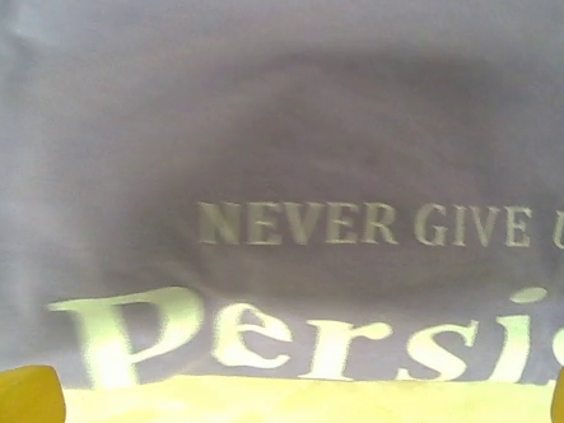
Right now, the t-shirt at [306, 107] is 11 centimetres from the gripper tips.
